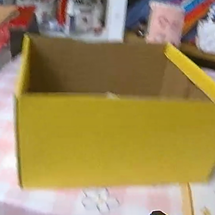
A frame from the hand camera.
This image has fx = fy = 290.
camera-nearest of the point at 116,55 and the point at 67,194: point at 67,194
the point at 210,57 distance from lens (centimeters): 79
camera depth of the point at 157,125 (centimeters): 30
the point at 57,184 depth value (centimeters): 31
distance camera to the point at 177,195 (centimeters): 33
